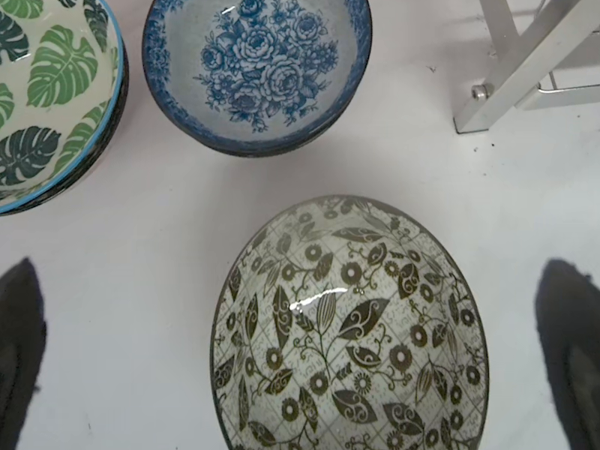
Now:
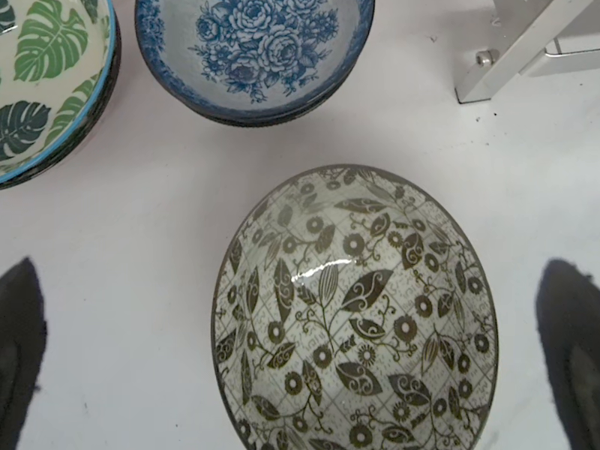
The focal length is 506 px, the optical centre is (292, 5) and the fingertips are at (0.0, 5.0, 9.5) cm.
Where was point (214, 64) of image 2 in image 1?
[217, 93]
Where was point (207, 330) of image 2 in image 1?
[206, 356]
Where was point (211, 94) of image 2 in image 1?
[214, 123]
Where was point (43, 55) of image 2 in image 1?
[55, 81]
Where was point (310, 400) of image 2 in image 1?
[306, 426]
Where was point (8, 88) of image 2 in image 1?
[21, 113]
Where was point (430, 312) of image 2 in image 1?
[424, 342]
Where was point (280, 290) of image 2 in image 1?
[278, 316]
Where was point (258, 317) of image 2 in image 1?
[256, 343]
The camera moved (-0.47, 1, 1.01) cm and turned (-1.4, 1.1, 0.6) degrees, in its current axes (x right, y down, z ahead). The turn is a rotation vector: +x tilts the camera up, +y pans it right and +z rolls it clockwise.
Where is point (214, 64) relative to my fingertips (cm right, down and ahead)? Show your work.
Same point in image 1: (217, 93)
Lens distortion: small, but non-square pixels can throw off triangulation
Depth ≈ 27.4 cm
Right of the camera ≈ -4.2 cm
Down from the camera ≈ 3.0 cm
From the fingertips = (right, down, depth) - fingertips = (-4.2, 3.0, 27.4) - (0.0, 5.0, 9.5) = (-4.2, -2.0, 17.9) cm
Between the fingers? no
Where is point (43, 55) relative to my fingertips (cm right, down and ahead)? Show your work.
Same point in image 1: (55, 81)
Lens distortion: small, but non-square pixels can throw off triangulation
Depth ≈ 28.7 cm
Right of the camera ≈ -14.1 cm
Down from the camera ≈ 2.6 cm
From the fingertips = (right, down, depth) - fingertips = (-14.1, 2.6, 28.7) - (0.0, 5.0, 9.5) = (-14.1, -2.4, 19.2) cm
Between the fingers? no
